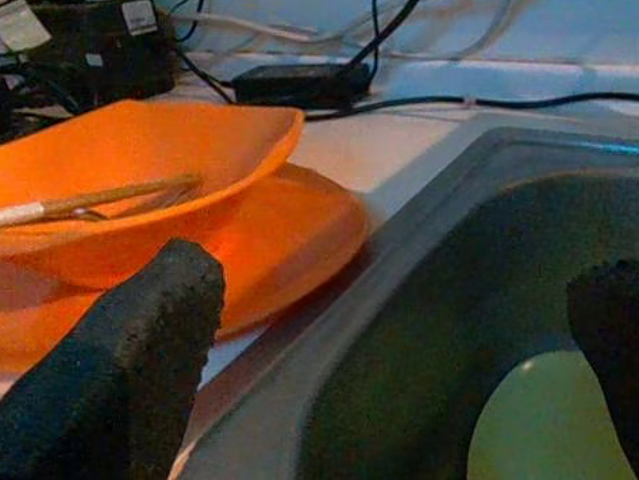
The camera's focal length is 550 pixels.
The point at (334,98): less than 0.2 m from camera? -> No
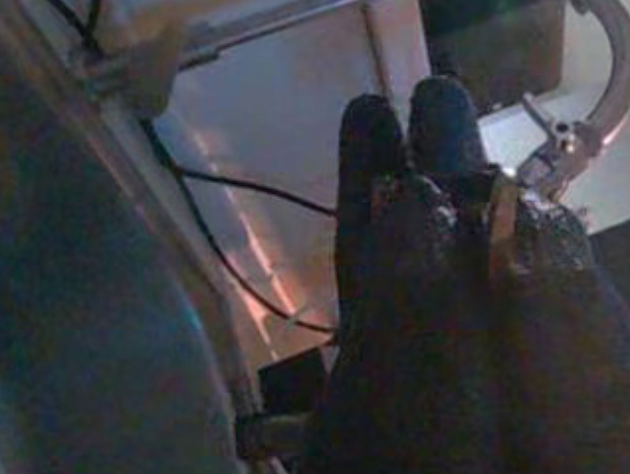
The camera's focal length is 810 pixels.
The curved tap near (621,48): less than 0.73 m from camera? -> Yes
